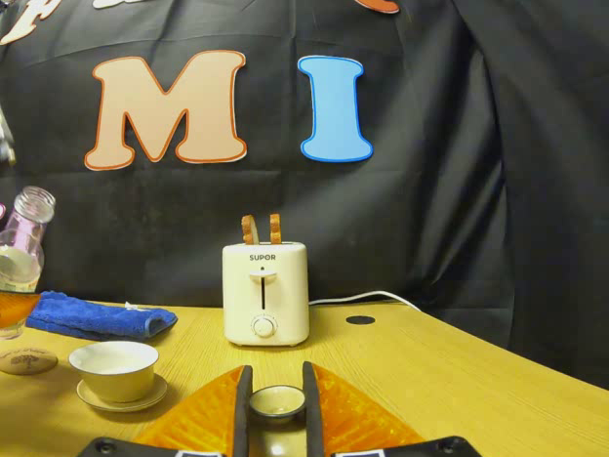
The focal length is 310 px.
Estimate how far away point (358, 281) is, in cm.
70.0
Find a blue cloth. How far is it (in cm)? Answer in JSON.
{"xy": [70, 316], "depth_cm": 42.7}
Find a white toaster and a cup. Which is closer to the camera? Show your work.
White toaster: at (262, 268), depth ~ 43.8 cm
Cup: at (113, 363), depth ~ 25.5 cm
Compare the depths: 25.5 < 43.8
Closer to the camera: cup
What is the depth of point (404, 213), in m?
0.679
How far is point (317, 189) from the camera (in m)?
0.699
